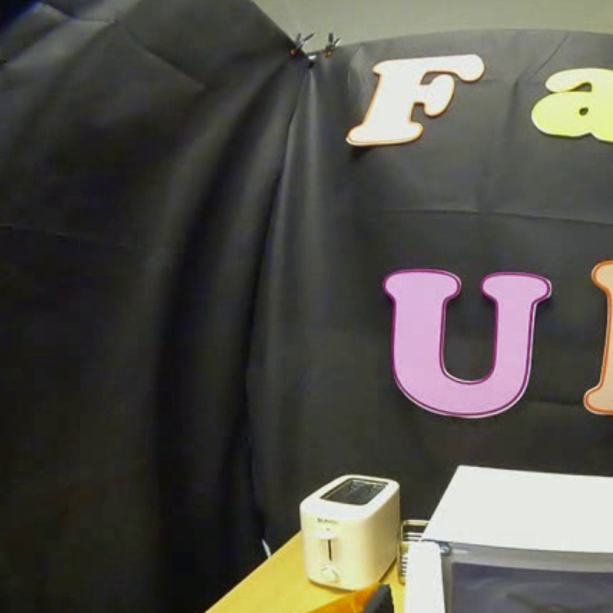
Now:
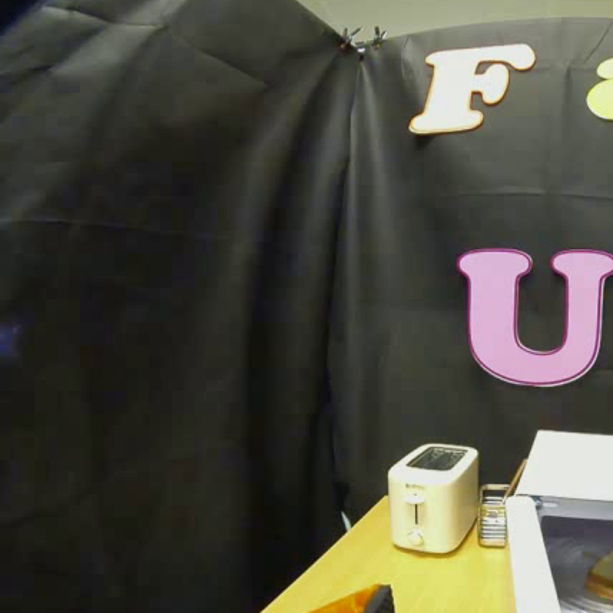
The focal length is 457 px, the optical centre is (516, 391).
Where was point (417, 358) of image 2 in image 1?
[337, 383]
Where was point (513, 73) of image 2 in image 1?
[459, 85]
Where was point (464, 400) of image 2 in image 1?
[386, 429]
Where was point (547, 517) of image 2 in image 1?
[458, 564]
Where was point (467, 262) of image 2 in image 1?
[394, 283]
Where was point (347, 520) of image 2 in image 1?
[267, 548]
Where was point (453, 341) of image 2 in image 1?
[376, 366]
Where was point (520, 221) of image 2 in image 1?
[452, 240]
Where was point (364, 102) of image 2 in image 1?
[306, 110]
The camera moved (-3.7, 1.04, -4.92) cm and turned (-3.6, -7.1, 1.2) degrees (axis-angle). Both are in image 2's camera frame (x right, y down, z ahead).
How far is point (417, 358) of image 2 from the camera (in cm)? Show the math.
Match in image 1: (337, 383)
Lens distortion: too large to triangulate
Estimated depth ≈ 90.8 cm
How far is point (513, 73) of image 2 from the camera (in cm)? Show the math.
Match in image 1: (459, 85)
Lens distortion: too large to triangulate
Estimated depth ≈ 76.7 cm
